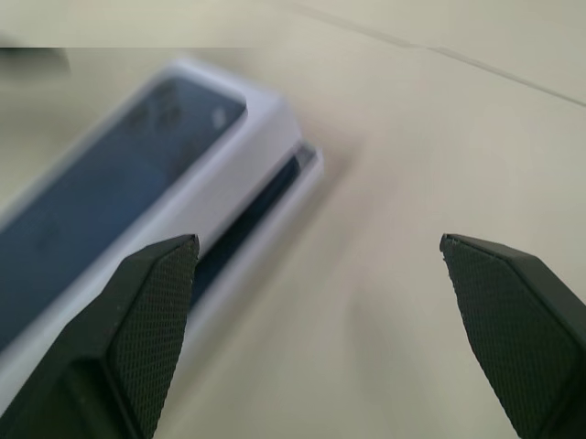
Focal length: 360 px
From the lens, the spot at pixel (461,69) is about 219 mm away.
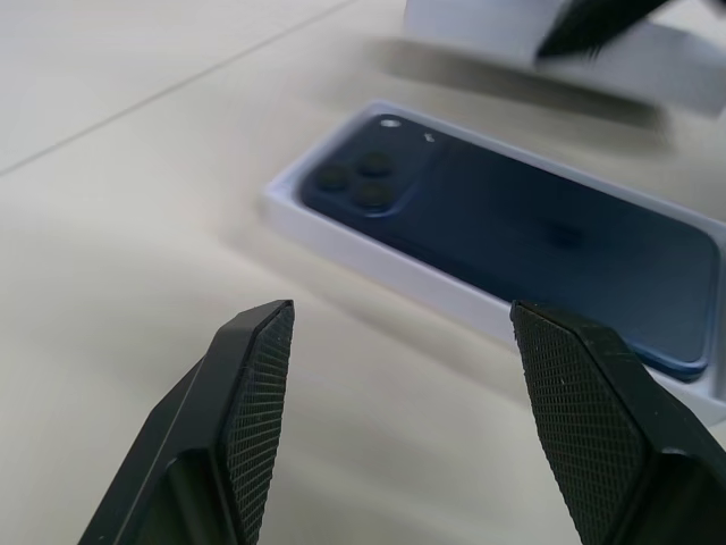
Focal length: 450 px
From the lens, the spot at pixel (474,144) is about 204 mm away.
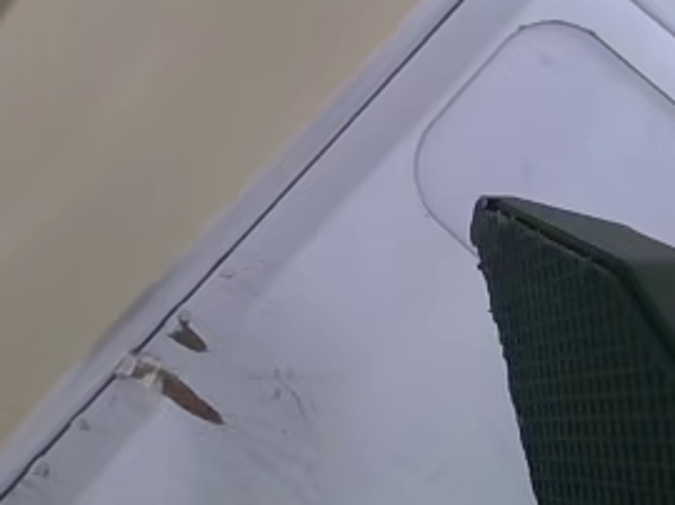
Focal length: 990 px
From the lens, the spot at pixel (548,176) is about 161 mm away.
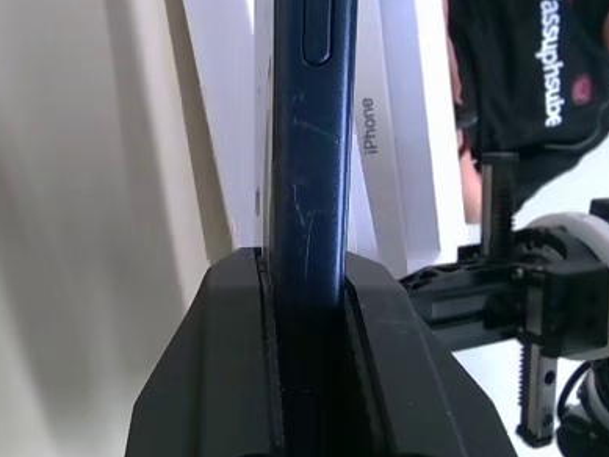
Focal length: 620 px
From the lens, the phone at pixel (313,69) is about 74 mm away.
